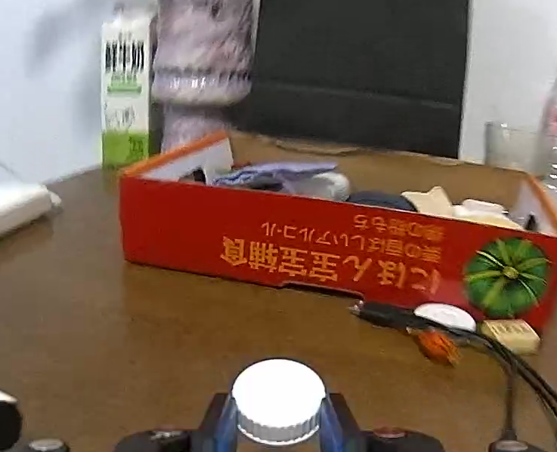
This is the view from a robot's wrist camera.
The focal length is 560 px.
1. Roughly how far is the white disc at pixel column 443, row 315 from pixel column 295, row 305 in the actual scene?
9.6 centimeters
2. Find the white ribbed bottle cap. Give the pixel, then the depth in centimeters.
column 280, row 399, 13.8 centimeters
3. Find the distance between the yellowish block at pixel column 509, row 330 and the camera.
32.3 centimeters
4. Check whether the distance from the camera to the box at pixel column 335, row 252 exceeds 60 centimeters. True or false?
False
